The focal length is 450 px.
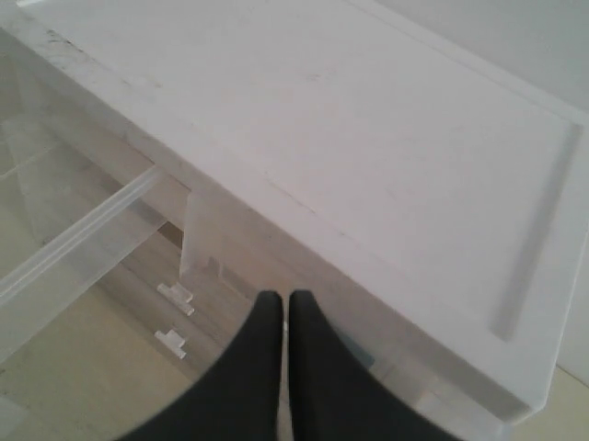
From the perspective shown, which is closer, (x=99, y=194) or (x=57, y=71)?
(x=57, y=71)

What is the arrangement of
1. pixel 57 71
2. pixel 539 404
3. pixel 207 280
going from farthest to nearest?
1. pixel 207 280
2. pixel 57 71
3. pixel 539 404

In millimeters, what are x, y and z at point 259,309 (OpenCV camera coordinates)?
(-8, 25, 103)

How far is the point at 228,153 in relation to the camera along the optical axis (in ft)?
0.726

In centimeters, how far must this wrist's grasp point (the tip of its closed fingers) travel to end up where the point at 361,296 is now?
7.6

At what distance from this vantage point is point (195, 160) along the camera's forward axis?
213 mm

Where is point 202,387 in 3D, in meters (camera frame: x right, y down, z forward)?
(-0.015, 0.030, 0.073)

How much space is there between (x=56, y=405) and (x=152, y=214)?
7.40 inches

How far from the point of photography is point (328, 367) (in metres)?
0.079

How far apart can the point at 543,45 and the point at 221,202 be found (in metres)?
0.258

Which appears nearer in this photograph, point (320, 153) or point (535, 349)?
point (535, 349)

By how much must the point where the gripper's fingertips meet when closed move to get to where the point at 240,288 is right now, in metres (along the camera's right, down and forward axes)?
(-0.030, 0.018, 0.141)

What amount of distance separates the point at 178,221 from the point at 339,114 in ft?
0.365

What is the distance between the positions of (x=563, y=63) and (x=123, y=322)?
15.61 inches

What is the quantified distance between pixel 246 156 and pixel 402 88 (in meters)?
0.130

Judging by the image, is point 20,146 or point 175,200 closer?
point 175,200

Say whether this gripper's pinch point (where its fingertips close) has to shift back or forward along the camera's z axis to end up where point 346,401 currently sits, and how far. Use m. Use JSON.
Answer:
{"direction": "back", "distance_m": 0.052}

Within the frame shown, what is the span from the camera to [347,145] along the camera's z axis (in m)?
0.249

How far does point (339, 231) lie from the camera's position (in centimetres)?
20.4

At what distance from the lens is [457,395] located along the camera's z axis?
0.189 meters

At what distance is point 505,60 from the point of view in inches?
13.31

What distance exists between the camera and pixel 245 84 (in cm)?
26.5

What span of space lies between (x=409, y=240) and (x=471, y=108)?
0.437 ft

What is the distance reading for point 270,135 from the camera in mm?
241

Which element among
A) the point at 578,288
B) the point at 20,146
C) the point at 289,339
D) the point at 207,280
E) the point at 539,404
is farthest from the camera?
the point at 578,288

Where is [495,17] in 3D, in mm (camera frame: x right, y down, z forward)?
(144, -131, 326)

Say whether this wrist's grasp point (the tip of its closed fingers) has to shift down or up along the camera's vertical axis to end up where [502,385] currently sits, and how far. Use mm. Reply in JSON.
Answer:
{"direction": "down", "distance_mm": 37}
